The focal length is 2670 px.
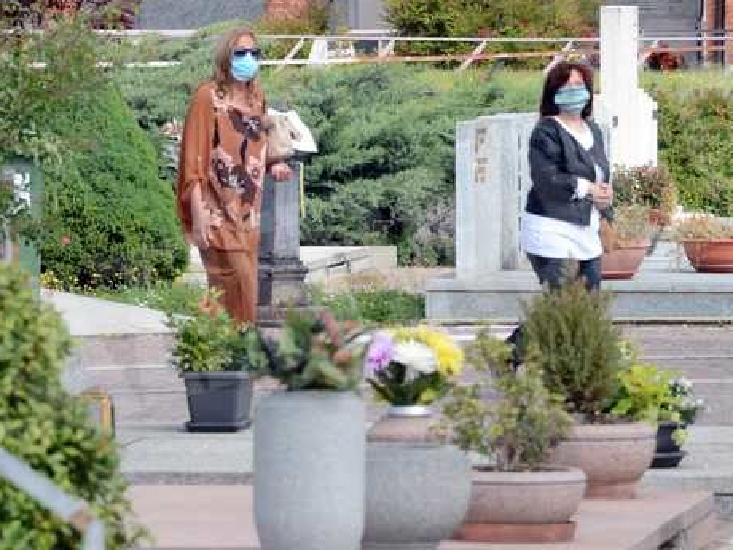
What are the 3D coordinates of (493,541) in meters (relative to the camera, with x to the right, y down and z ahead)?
(0.41, 0.86, 8.69)

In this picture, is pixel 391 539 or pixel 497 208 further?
pixel 497 208

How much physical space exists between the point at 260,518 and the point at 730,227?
1423 centimetres

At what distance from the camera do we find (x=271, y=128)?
1302 cm

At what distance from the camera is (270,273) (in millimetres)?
19014

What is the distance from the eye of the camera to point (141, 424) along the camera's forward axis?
12496mm

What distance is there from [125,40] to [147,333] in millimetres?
9086

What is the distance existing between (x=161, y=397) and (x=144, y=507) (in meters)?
5.08

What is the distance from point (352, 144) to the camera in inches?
1108

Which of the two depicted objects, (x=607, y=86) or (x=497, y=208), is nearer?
(x=497, y=208)

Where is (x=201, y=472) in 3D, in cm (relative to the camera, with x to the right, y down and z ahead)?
(-64, 77, 1039)

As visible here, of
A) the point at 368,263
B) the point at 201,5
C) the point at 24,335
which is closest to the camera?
the point at 24,335

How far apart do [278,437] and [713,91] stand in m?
26.0

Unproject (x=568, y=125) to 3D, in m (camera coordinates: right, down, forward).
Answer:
(0.97, -0.72, 12.85)

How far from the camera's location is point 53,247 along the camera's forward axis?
22243 mm

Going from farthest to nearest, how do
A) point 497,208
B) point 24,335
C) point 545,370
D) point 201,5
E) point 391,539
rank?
point 201,5 > point 497,208 > point 545,370 > point 391,539 > point 24,335

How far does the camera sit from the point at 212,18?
54960mm

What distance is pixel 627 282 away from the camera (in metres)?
19.7

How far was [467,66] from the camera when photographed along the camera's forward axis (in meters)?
36.0

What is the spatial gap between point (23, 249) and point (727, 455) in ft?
13.8

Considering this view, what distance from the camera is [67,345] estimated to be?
626 centimetres

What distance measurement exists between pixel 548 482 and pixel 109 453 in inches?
110

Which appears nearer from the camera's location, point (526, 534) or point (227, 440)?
point (526, 534)
